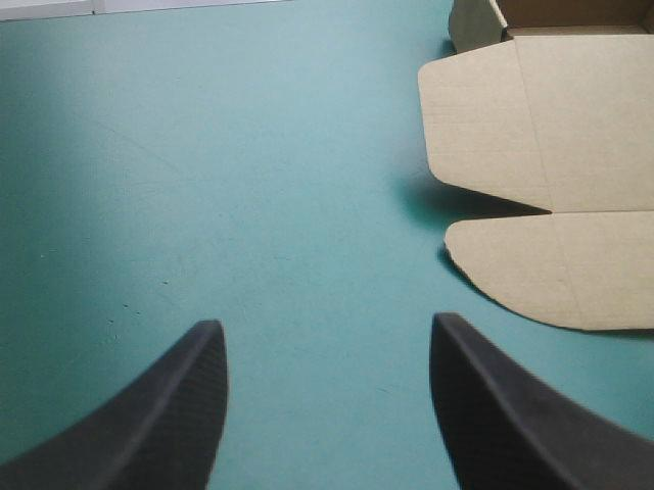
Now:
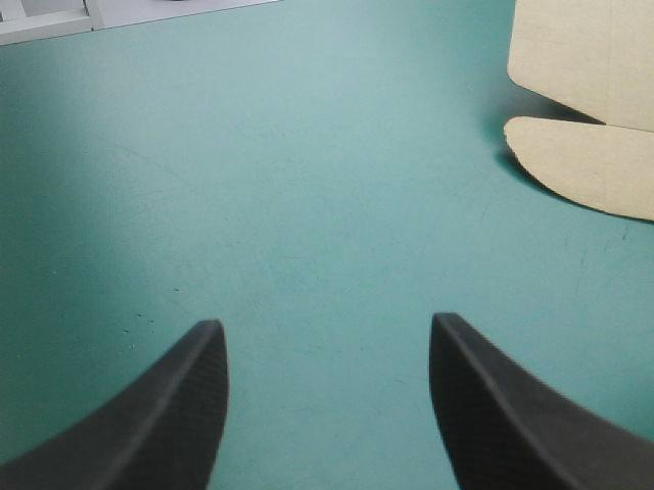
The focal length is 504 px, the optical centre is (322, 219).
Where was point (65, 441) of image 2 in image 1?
on the gripper
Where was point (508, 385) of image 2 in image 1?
on the gripper
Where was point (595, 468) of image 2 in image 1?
on the gripper
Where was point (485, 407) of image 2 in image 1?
on the gripper
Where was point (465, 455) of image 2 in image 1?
on the gripper
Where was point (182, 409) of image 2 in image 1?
on the gripper
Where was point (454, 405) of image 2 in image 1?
on the gripper
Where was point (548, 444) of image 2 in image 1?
on the gripper
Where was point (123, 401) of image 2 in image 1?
on the gripper
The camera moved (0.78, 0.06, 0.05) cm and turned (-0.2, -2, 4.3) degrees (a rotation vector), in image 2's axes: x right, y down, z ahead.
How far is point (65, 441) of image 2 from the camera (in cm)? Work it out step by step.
In image 1: it moves with the camera, so can't triangulate
Depth ≈ 7.2 cm
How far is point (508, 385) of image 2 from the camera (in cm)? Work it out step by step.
In image 1: it moves with the camera, so can't triangulate
Depth ≈ 8.4 cm
